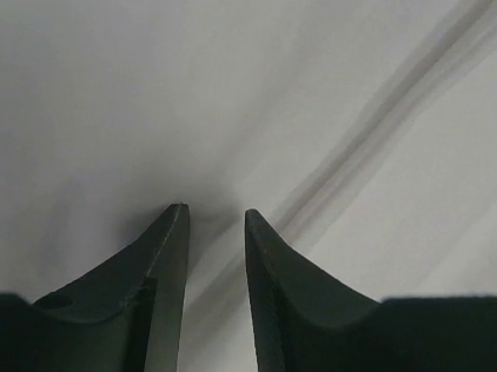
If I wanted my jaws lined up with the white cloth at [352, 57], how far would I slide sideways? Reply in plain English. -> Measured sideways from the fingers, the position of the white cloth at [352, 57] is 1.8 inches right.
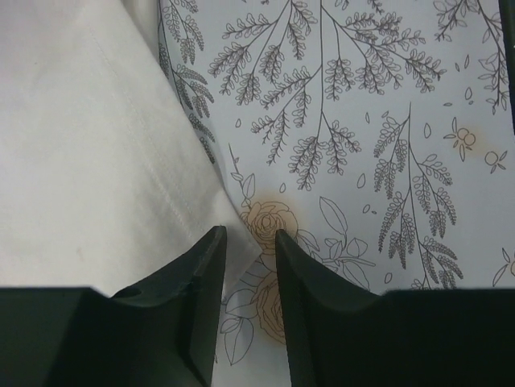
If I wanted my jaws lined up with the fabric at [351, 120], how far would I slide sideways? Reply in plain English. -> Measured sideways from the fingers, the position of the fabric at [351, 120] is 1.9 inches right.
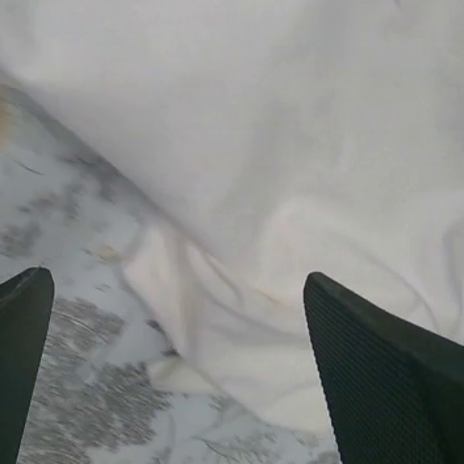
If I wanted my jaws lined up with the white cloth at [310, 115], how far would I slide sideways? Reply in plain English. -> Measured sideways from the fingers, the position of the white cloth at [310, 115] is 2.3 inches right.
